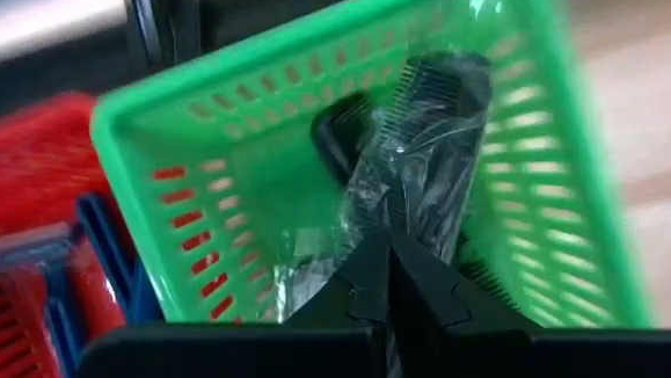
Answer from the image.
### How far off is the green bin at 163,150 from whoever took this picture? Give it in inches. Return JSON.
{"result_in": 4}

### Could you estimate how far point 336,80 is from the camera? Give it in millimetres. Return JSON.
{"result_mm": 116}

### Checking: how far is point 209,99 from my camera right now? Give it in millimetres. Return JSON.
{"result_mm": 100}

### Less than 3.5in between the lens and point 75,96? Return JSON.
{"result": false}

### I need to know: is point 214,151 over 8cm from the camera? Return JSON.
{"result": true}

